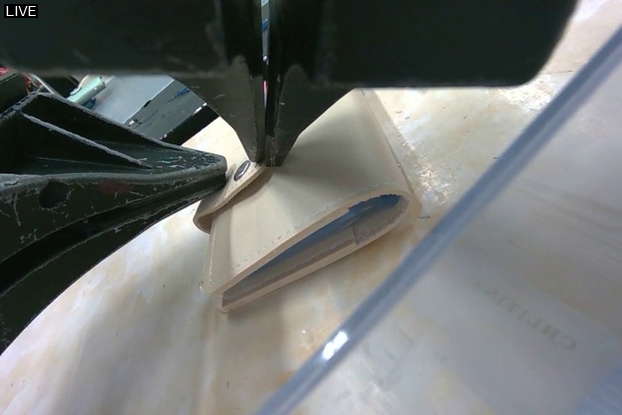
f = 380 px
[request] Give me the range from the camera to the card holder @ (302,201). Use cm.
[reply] ~12.3 cm
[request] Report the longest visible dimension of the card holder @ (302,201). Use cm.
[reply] ~7.5 cm
